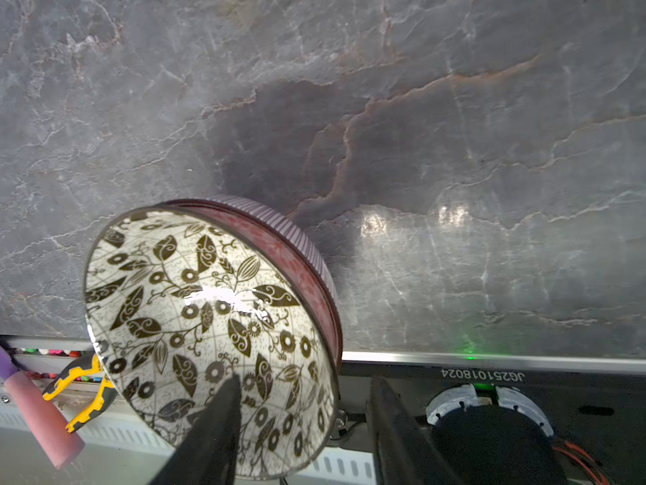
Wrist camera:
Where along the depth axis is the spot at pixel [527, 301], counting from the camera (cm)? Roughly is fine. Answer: 17 centimetres
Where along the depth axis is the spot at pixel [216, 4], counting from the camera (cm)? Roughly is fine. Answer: 13 centimetres
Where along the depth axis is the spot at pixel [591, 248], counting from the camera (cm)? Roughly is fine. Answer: 15 centimetres
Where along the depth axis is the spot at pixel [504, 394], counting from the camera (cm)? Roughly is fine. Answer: 18 centimetres
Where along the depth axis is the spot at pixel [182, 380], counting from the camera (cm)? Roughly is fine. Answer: 16 centimetres
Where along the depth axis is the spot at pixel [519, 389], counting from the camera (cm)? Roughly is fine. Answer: 18 centimetres
